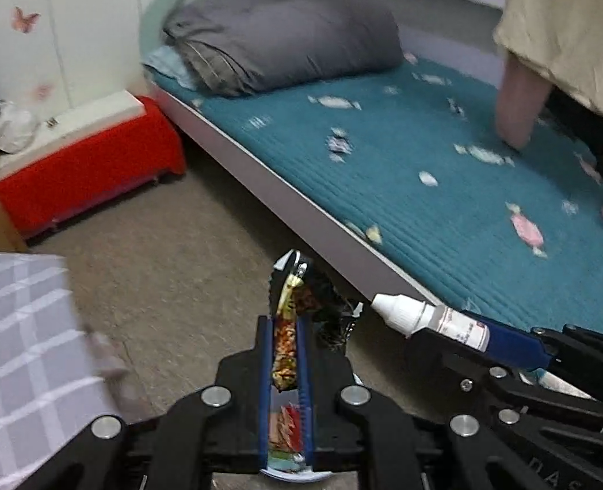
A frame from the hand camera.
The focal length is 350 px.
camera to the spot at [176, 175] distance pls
1532 mm, roughly.
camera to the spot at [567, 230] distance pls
643 mm, roughly.
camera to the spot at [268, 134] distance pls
922 mm, roughly.
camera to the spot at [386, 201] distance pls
710 mm, roughly.
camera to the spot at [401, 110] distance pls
1056 mm, roughly.
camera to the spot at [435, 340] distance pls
144 mm, roughly.
